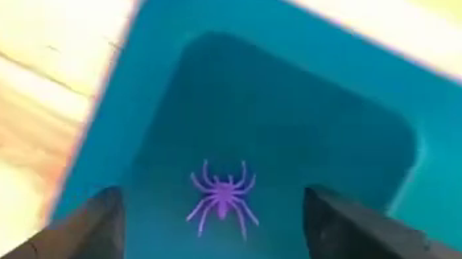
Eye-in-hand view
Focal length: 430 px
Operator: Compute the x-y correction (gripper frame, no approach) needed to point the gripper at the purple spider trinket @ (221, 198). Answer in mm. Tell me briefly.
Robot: You'd move 7 millimetres right and 37 millimetres down.
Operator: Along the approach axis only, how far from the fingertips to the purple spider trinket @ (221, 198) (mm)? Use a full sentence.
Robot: Ignoring sideways offset, the purple spider trinket @ (221, 198) is ahead of the fingertips along the gripper's pointing direction by 67 millimetres.
